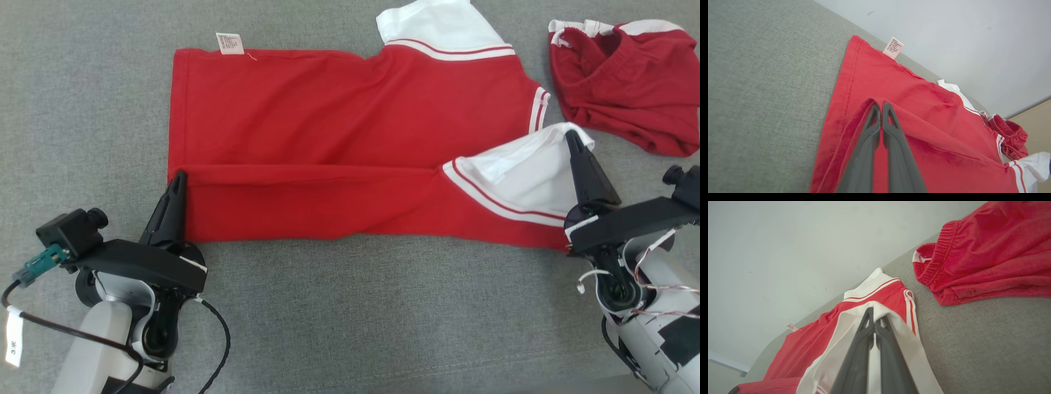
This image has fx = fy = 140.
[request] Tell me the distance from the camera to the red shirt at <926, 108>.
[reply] Around 0.224m.
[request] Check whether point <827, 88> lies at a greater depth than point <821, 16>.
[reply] No.
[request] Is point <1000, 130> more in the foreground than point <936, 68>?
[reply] Yes.
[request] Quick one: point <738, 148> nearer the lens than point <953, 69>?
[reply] Yes.
